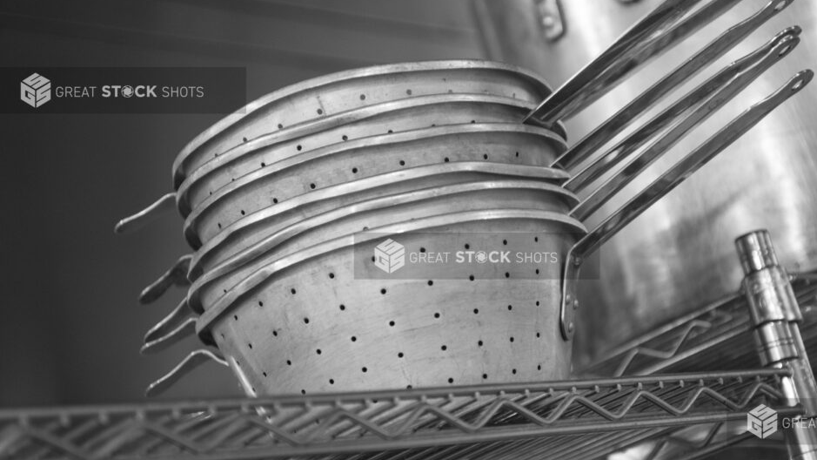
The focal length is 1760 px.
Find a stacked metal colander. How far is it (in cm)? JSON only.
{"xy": [434, 207], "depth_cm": 127.5}
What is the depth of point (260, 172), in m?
1.27
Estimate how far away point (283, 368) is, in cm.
126.9
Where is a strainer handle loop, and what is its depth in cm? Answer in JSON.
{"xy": [636, 41], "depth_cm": 134.6}
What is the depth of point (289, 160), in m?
1.27
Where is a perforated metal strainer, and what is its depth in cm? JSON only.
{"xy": [346, 131], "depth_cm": 128.1}
